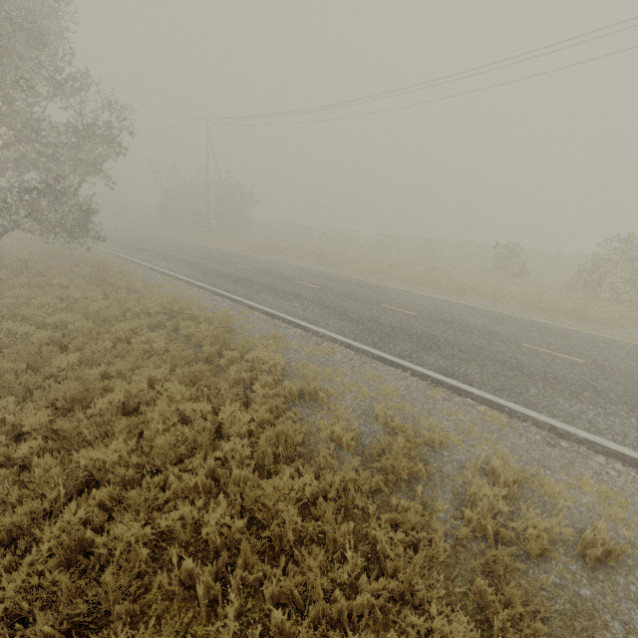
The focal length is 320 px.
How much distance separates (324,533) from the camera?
14.1 feet

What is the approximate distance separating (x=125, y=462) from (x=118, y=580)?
1.80m

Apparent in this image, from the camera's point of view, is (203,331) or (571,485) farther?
(203,331)

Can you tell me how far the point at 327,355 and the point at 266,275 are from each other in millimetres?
9046

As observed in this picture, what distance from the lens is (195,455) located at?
5047 mm

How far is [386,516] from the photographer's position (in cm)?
433

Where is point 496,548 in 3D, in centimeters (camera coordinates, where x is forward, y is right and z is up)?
(407, 227, -293)

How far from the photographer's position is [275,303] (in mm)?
12586

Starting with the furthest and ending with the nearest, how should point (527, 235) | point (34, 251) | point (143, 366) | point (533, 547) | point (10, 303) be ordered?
point (527, 235), point (34, 251), point (10, 303), point (143, 366), point (533, 547)

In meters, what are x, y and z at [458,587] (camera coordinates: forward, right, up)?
(3.74, 1.63, -3.15)

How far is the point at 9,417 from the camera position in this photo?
18.8ft

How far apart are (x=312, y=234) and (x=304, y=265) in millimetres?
16815

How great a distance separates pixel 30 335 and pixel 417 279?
1642 cm

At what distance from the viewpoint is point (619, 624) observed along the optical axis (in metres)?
3.37

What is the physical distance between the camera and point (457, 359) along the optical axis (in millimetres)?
8594

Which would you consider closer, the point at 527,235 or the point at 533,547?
the point at 533,547

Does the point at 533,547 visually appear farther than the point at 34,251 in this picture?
No

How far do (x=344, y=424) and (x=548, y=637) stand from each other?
3.64 m

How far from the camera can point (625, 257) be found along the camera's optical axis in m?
15.2

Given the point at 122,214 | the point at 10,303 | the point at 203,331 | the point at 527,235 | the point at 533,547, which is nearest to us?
the point at 533,547
